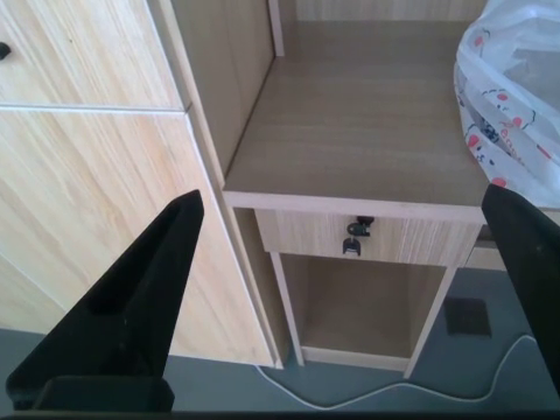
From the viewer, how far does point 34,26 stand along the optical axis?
0.337 metres

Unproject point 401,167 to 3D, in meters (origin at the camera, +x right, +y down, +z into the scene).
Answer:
(0.149, -0.051, 0.454)

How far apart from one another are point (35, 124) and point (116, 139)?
0.088 meters

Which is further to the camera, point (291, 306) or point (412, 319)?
point (412, 319)

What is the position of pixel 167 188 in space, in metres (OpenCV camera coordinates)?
(-0.131, -0.025, 0.464)

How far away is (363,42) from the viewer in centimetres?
64.1

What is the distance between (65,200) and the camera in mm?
527

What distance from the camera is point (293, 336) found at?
0.820m

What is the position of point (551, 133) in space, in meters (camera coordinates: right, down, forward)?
(0.251, -0.071, 0.336)

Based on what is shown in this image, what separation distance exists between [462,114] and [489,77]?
0.223 feet

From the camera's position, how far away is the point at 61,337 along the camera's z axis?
7.9cm

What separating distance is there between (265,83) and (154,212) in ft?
0.831

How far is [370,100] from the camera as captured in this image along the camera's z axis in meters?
0.541

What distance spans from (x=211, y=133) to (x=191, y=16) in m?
0.113

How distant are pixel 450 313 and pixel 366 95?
72.6cm

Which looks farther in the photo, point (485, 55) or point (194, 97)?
point (485, 55)

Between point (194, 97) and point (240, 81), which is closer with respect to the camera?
point (194, 97)

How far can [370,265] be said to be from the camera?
3.245 feet

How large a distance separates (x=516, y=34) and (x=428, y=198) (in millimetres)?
249

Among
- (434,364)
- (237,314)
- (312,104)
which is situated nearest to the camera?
(312,104)

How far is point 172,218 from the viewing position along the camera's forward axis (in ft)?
0.367

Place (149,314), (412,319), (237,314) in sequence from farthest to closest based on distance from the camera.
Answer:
(412,319) > (237,314) > (149,314)

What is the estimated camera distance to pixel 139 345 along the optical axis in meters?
0.087
